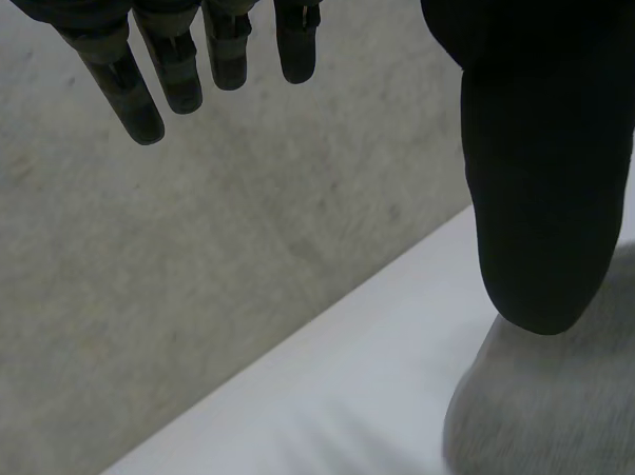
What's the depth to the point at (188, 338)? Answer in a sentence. Along the camera's viewing axis, the point at (188, 338) is 61.3 centimeters out.
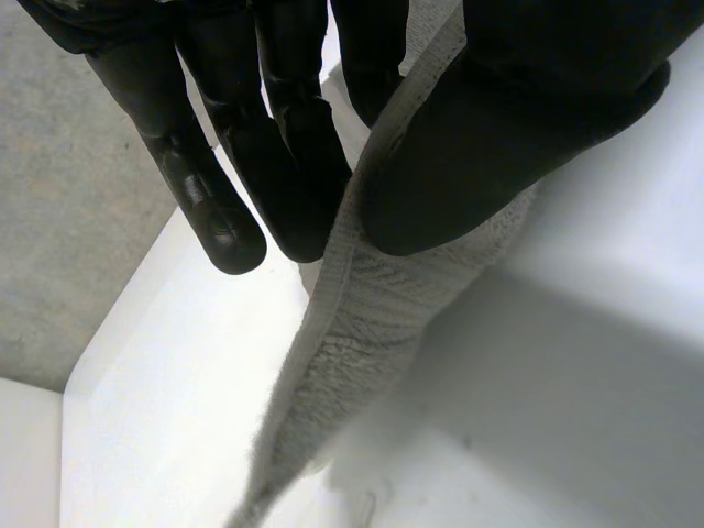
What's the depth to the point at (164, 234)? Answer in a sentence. Along the camera's viewing axis, the point at (164, 234) is 62.2 centimeters out.
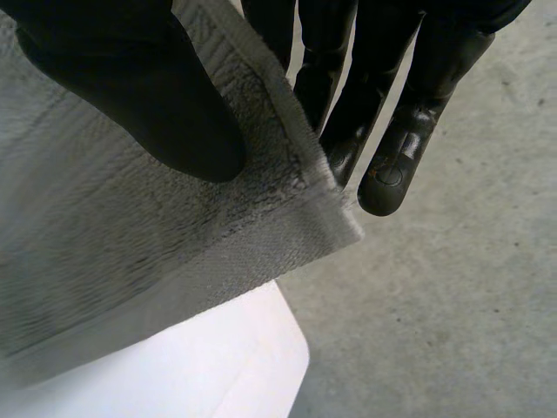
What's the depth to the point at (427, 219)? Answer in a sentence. Along the camera's viewing axis, the point at (427, 219) is 65.8 centimeters out.
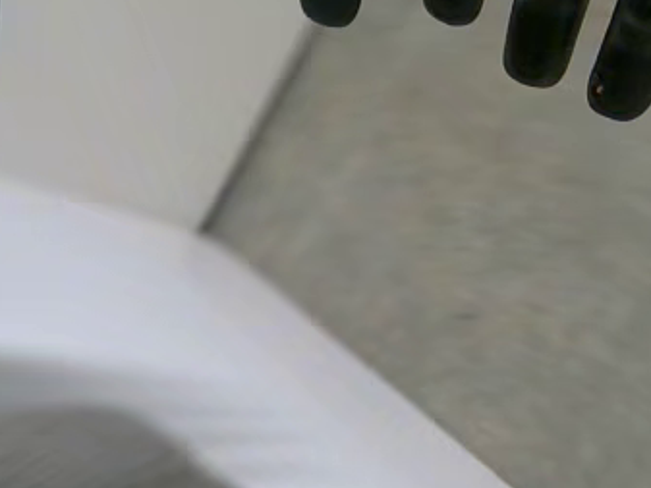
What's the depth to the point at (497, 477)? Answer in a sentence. Along the camera's viewing axis, the point at (497, 477) is 66.5 centimeters out.
